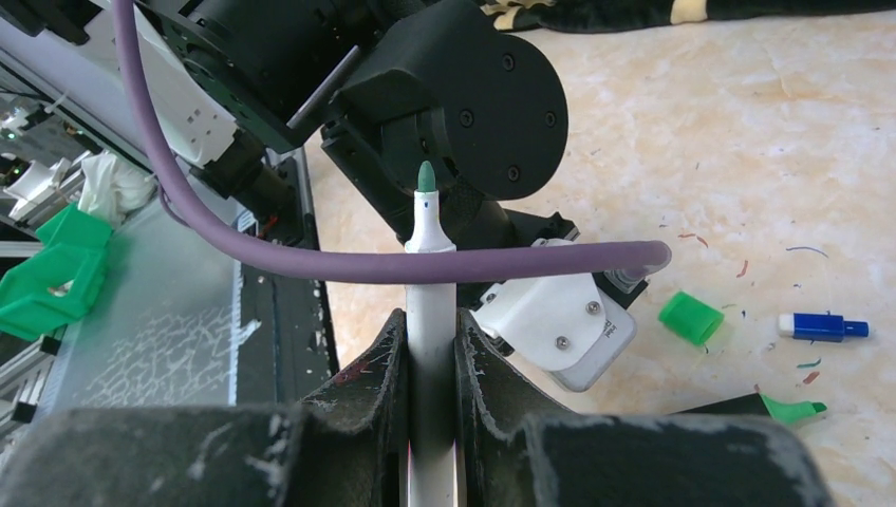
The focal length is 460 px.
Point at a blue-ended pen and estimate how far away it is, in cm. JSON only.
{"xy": [804, 326], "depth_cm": 26.3}
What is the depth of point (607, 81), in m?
0.470
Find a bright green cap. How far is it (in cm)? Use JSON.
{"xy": [689, 316], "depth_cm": 29.7}
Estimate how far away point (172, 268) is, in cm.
70.1
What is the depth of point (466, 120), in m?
0.151
